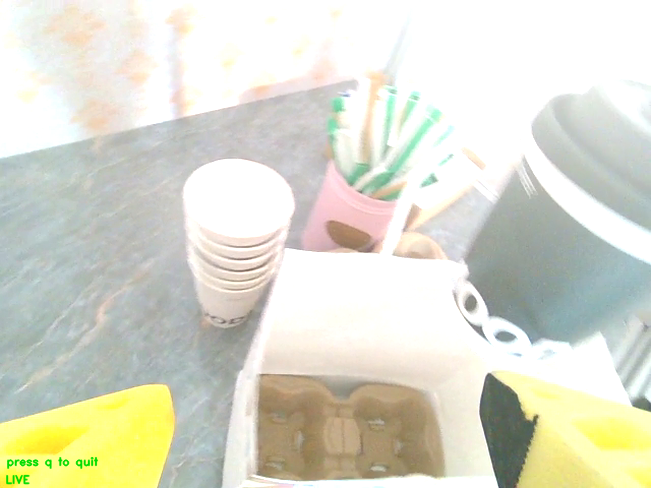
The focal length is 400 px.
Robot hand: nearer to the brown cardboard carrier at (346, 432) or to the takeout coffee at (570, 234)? the takeout coffee
